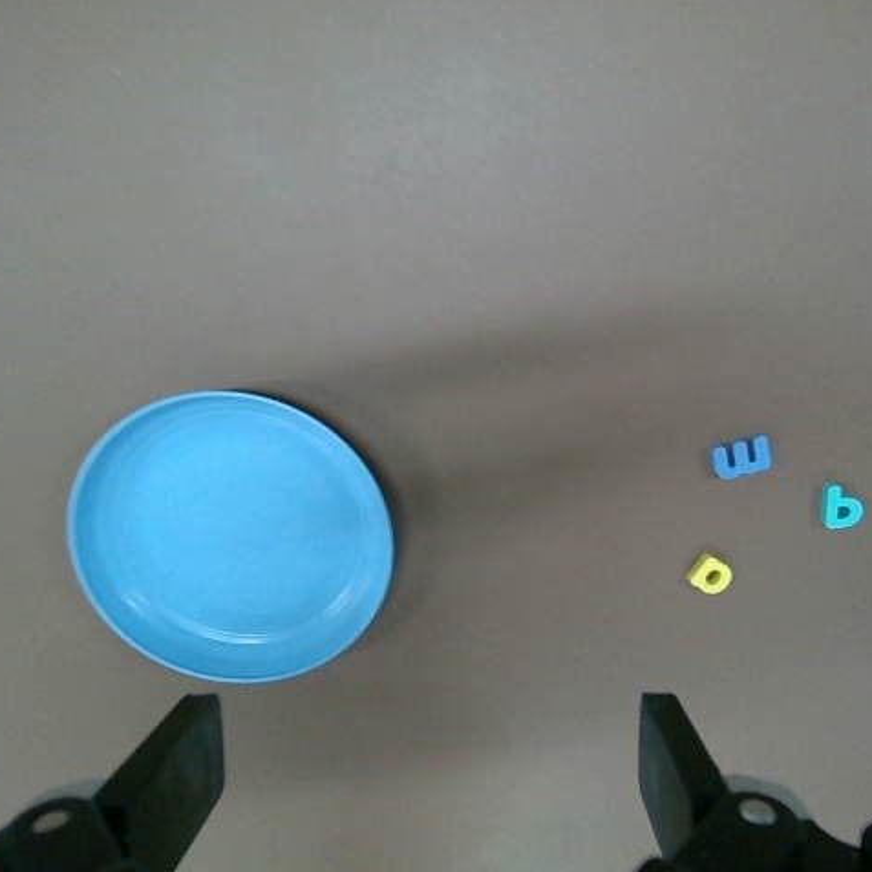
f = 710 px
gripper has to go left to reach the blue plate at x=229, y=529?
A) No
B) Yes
B
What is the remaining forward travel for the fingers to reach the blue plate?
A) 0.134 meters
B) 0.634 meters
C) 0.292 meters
C
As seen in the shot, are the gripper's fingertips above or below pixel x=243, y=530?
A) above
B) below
B
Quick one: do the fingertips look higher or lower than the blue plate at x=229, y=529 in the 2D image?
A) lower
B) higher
A
